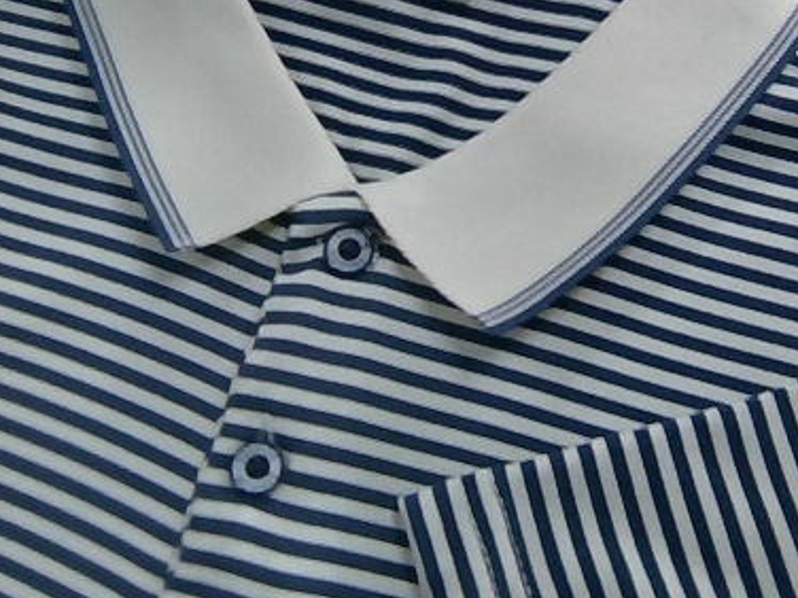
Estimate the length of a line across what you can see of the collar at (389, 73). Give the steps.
True size ≈ 16.2 cm
Edge pixels: (81, 39), (743, 112)
Size in pixels = √((743 - 81)² + (112 - 39)²) = 666 px
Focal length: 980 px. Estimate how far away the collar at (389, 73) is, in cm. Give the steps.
Distance = focal length × true size / size in pixels = 980 × 16.2 / 666 = 23.8 cm
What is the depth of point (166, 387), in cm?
21.8
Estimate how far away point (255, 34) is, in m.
0.24
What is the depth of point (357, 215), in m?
0.23
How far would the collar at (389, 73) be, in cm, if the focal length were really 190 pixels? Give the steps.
Distance = focal length × true size / size in pixels = 190 × 16.2 / 666 = 4.6 cm
